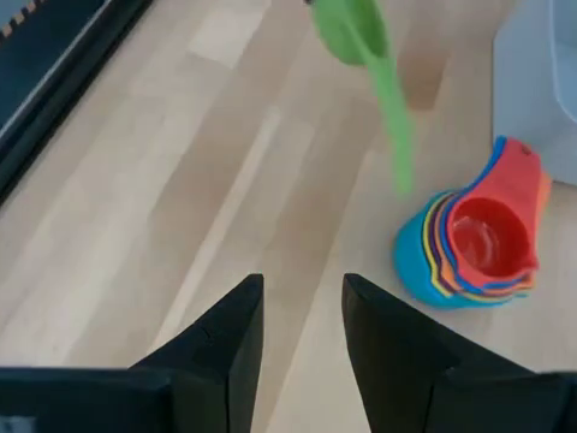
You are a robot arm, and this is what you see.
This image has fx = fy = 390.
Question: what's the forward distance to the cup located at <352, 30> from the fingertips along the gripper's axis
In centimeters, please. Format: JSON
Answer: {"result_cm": 11.4}

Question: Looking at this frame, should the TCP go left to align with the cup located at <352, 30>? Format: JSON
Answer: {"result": false}

